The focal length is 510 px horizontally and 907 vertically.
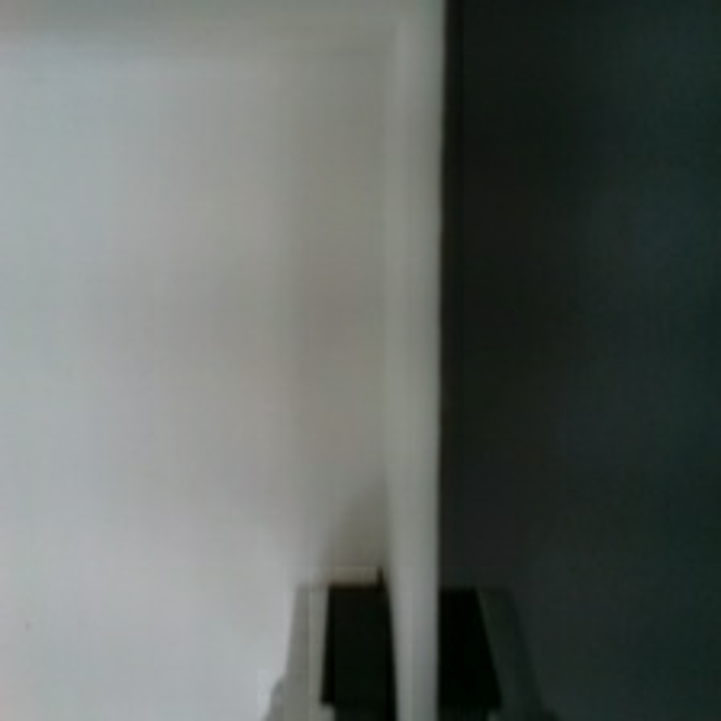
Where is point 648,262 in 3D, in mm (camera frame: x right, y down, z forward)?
(96, -18, 174)

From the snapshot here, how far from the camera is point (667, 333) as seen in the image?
177mm

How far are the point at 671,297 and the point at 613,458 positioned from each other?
0.04 m

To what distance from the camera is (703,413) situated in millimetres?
181

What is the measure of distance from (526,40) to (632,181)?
45 millimetres

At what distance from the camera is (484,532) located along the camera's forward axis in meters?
0.19

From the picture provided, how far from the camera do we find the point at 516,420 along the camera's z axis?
0.18m

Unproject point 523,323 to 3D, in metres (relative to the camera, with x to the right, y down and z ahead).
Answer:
(0.055, -0.006, 0.176)

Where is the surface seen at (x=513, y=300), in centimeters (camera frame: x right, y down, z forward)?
(5.1, -1.0, 17.5)

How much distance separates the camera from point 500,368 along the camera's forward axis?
0.18 metres

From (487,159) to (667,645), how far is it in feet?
0.41

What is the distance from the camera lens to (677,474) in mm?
184

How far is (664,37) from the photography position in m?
0.16

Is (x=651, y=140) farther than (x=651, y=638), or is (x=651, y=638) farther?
(x=651, y=638)

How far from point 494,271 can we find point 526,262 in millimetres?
11

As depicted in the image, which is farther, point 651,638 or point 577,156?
point 651,638

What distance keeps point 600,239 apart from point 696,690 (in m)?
0.11

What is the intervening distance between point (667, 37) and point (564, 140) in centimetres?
3.6

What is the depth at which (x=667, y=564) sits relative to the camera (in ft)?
0.62

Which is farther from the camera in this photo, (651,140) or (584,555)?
(584,555)

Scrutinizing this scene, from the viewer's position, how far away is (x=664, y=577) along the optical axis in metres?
0.19
